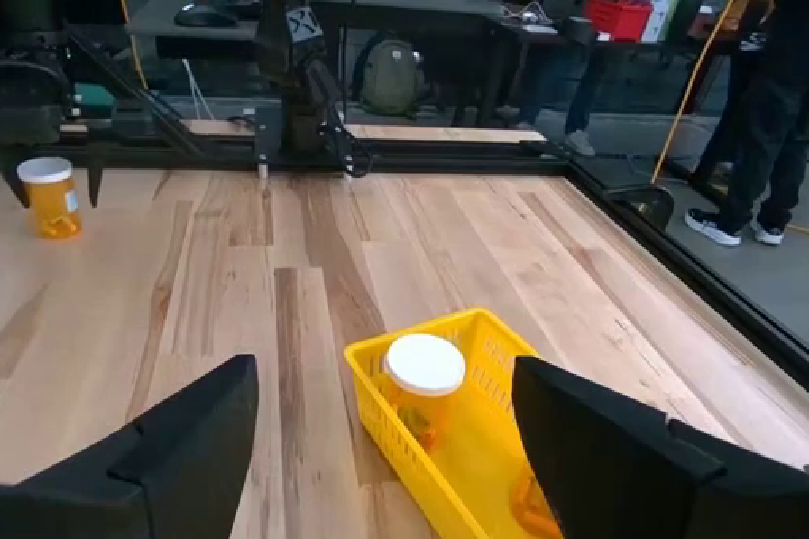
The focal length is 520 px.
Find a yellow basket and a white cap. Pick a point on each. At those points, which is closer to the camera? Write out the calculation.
Yellow basket: pixel (459, 509), depth ≈ 23.7 cm
White cap: pixel (424, 362), depth ≈ 29.2 cm
Comparison: 23.7 < 29.2
Answer: yellow basket
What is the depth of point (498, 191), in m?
0.663
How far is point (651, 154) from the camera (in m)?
3.286
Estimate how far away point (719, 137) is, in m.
2.707
